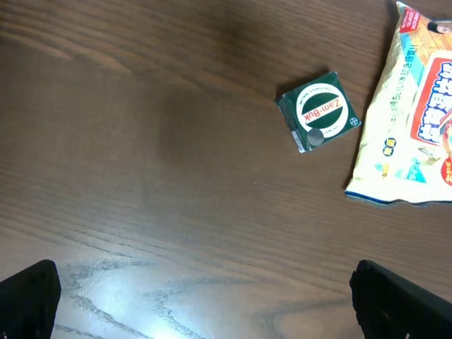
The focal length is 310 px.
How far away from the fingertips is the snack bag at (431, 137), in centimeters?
From the fingertips, the distance to the snack bag at (431, 137) comes to 30.8 cm.

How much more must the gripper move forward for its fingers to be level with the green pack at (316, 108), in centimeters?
The remaining forward travel before the fingers are even with the green pack at (316, 108) is 23.0 cm.

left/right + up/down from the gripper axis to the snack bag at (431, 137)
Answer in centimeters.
Aligning the claw with the snack bag at (431, 137) in the gripper frame takes 22.4 cm to the right and 2.9 cm down.

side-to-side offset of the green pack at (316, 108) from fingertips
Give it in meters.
I need to move sideways to line up with the green pack at (316, 108), and the move is 0.114 m to the right.

